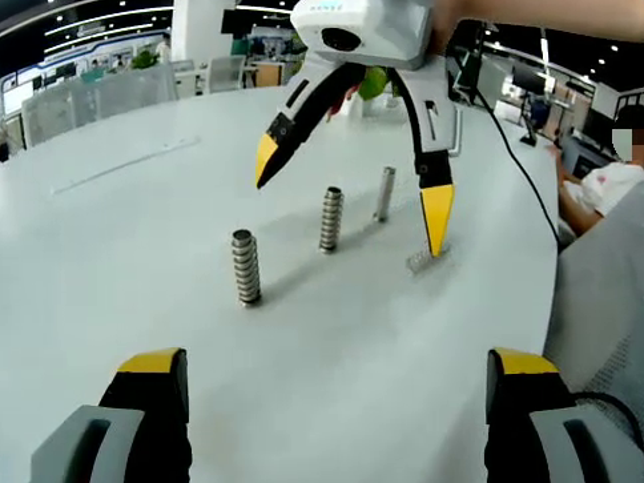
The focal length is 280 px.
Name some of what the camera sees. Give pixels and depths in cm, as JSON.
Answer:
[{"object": "loose spring", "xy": [422, 262], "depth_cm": 23.0}, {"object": "bare pin", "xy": [385, 192], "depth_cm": 26.9}]

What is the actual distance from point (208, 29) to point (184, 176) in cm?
512.4

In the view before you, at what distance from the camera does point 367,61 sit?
0.154 m

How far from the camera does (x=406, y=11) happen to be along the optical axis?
10.8cm

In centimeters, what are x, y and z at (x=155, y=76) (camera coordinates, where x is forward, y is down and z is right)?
(79.9, -62.0, -64.4)

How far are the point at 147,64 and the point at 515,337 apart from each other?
135.19 inches

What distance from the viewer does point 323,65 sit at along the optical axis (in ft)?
0.586

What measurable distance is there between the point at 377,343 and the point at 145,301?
6.66 inches

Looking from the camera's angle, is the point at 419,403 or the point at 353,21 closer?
the point at 353,21

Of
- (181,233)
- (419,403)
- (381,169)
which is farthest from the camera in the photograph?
(381,169)

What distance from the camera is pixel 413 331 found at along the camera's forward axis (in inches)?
7.09

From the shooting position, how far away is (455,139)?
0.152 metres

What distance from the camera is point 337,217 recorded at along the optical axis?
22.3 cm

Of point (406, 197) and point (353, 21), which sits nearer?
point (353, 21)

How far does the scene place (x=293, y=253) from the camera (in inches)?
9.38

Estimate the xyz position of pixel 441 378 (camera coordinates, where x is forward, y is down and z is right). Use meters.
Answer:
(0.150, 0.087, 0.074)

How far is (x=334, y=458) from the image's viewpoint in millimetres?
112

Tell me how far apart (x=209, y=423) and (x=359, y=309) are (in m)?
0.126
